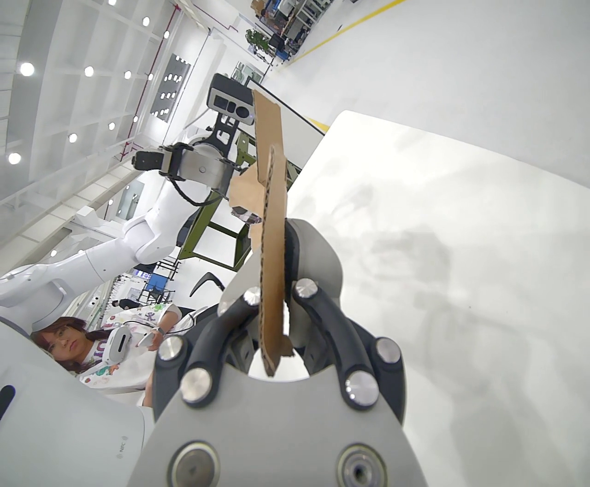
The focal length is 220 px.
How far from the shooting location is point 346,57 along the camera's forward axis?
2164mm

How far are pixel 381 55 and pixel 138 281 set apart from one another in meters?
5.35

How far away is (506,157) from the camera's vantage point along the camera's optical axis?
0.21 m

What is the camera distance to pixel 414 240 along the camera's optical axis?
0.882ft

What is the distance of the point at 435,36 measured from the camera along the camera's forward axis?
3.986 ft

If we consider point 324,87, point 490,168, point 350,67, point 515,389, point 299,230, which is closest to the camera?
point 299,230

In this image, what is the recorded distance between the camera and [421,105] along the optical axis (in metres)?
1.12

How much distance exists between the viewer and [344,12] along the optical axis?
2.77m

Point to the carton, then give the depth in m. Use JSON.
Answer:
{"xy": [274, 222], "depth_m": 0.092}

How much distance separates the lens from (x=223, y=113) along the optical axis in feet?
0.96

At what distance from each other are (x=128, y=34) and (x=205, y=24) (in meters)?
1.82

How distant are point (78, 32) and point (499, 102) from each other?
5.80m

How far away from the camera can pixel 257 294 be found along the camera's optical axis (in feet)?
0.28

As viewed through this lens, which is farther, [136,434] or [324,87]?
[324,87]

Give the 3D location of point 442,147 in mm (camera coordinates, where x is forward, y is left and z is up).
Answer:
(281, -201, 110)

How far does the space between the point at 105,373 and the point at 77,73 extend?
540.7cm

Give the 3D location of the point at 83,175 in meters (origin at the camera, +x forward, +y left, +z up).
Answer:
(4.794, 4.806, 1.247)

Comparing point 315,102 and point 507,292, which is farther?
point 315,102
